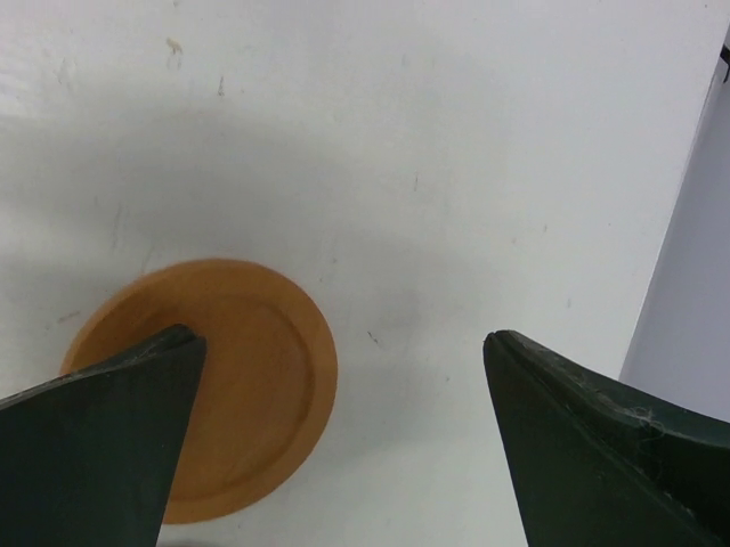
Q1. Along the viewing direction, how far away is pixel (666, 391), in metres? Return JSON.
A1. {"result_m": 0.327}

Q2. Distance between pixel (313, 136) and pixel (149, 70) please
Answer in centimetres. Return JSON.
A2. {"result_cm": 5.3}

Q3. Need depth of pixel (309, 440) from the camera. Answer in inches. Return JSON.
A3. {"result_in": 7.2}

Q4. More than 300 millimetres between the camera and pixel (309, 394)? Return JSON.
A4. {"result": false}

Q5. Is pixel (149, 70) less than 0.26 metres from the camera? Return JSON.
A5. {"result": true}

